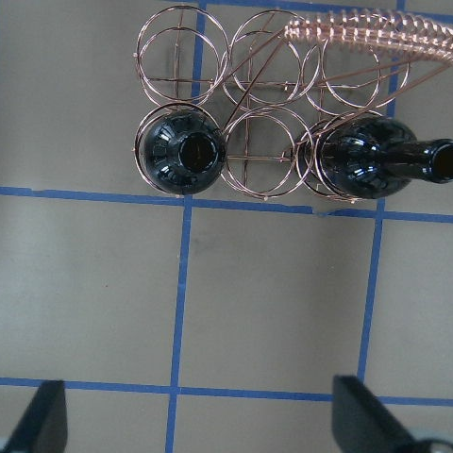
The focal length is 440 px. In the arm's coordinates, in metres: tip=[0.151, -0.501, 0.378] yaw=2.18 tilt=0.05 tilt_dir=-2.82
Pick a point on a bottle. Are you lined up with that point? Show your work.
Bottle: at (372, 156)
Going straight down, the gripper lands at: (169, 261)
Error right in the image: about 0.158 m
Error up in the image: about 0.106 m
Image right, in the arm's axes = (cos(yaw), sin(yaw)) = (cos(2.18), sin(2.18)) = (-0.572, 0.820)
Image up, in the arm's axes = (-sin(yaw), cos(yaw)) = (-0.820, -0.572)
Move = error right * image right + error up * image up = 0.158 * (-0.572, 0.820) + 0.106 * (-0.820, -0.572) = (-0.177, 0.069) m
New position = tip + move = (0.151, -0.501) + (-0.177, 0.069) = (-0.026, -0.432) m
Length of the move = sqrt((-0.177)^2 + 0.069^2) = 0.190 m
Lined up (within 0.02 m)? 0.190 >= 0.02, so no
